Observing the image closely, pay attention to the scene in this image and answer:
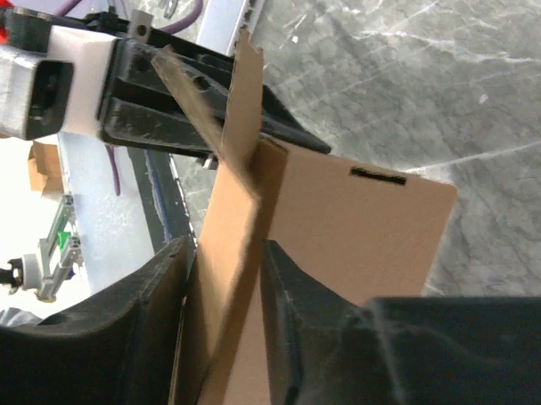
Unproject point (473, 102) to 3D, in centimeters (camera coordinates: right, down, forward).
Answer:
(12.3, -6.1, 24.4)

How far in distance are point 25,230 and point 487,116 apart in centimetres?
294.6

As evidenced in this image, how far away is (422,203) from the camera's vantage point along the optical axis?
0.645 ft

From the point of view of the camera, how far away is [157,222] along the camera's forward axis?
0.571 m

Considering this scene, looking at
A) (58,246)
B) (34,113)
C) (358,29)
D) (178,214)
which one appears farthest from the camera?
(58,246)

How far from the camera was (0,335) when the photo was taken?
38mm

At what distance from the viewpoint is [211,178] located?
465mm

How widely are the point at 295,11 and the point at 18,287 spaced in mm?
1132

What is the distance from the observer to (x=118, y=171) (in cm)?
69.5

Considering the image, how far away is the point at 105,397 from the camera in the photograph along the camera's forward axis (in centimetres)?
6.2

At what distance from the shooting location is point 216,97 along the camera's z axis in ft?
0.700

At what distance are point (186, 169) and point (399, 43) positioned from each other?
1.036 ft

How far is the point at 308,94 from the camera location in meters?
0.345

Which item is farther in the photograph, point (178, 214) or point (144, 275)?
point (178, 214)

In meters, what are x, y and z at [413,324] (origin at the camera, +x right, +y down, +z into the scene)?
(0.012, 0.010, 0.034)

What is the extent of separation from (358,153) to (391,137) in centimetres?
3.0

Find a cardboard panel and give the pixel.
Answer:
(238,255)

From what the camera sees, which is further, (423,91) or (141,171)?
(141,171)
